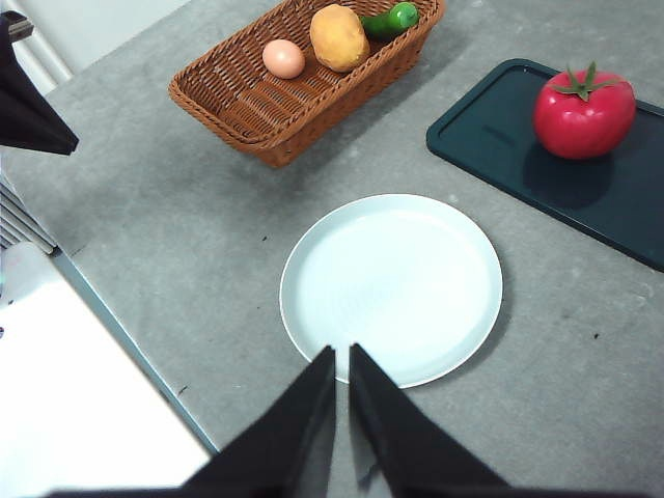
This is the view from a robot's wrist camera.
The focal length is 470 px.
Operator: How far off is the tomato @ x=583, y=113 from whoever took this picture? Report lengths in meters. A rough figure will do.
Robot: 0.39
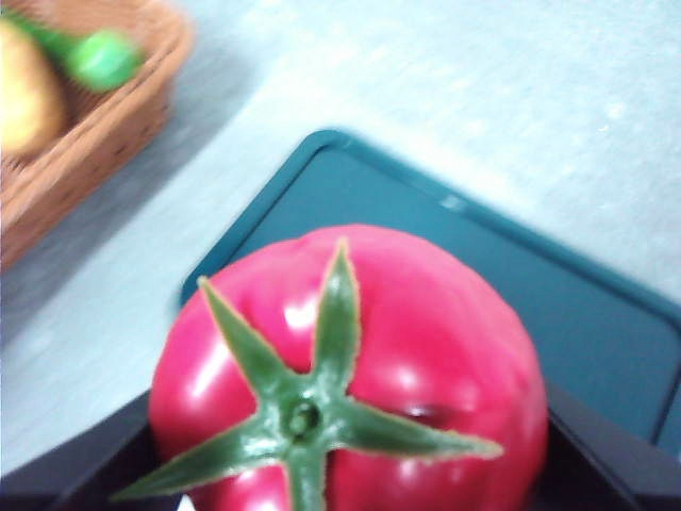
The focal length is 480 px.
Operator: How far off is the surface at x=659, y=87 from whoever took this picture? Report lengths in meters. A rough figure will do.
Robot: 0.34
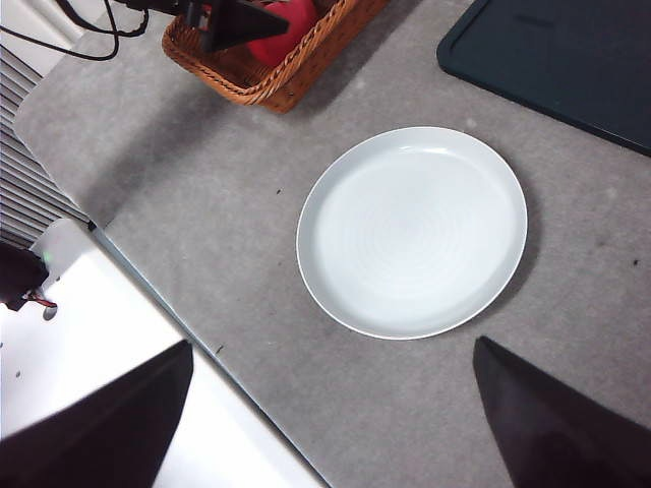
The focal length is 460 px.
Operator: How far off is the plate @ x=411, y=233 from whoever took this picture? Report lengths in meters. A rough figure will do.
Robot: 0.38
